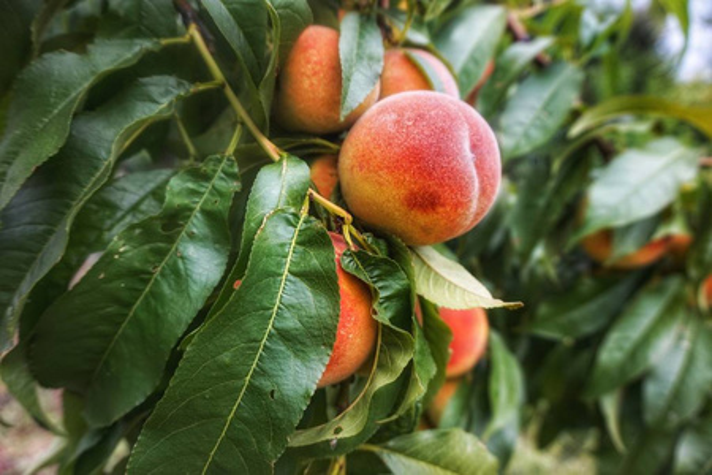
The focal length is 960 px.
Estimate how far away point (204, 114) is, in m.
0.486
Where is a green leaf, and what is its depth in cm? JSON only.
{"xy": [140, 298], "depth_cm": 39.8}
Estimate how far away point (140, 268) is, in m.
0.397
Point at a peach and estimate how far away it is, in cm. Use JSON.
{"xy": [420, 167], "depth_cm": 39.9}
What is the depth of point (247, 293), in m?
0.360
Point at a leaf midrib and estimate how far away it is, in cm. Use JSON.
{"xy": [157, 273], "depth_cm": 39.8}
